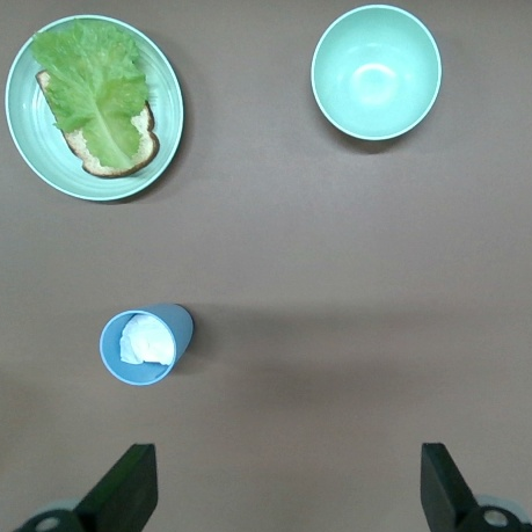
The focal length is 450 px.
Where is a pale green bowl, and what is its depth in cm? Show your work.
Pixel: (376, 72)
Edges: (311, 72), (441, 72)
Apparent size = 441 - 311 = 130 px
True size ≈ 13.7 cm
Distance = focal length × true size / apparent size = 450 × 13.7 / 130 = 47.4 cm
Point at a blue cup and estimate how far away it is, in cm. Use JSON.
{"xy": [174, 318], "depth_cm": 49.7}
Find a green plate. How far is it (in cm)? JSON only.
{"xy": [41, 144], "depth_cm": 51.8}
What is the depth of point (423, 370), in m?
0.57
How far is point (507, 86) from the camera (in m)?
0.52
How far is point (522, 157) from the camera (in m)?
0.53
